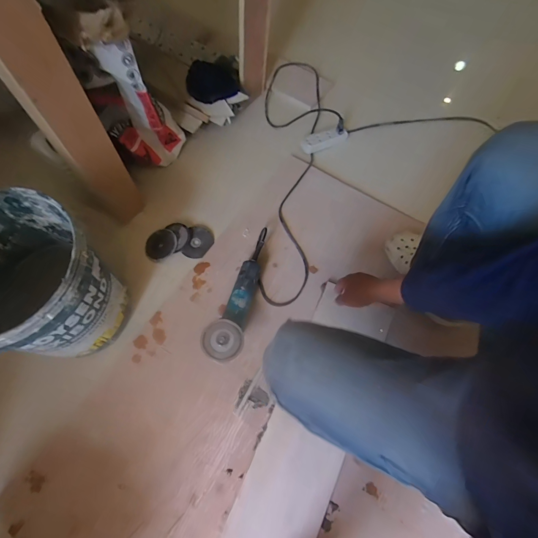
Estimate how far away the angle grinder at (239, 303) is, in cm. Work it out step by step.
Edges: (267, 230), (201, 345)
True size ~ 34.3 cm
Apparent size = sqrt((267 - 201)**2 + (345 - 230)**2) = 133 px
Focal length ~ 300 px
Distance from the camera = focal length * true size / apparent size = 300 * 34.3 / 133 = 77.4 cm
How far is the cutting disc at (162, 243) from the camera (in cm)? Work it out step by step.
Edges: (159, 229), (159, 261)
True size ~ 9.6 cm
Apparent size = 261 - 229 = 32 px
Distance from the camera = focal length * true size / apparent size = 300 * 9.6 / 32 = 90.0 cm
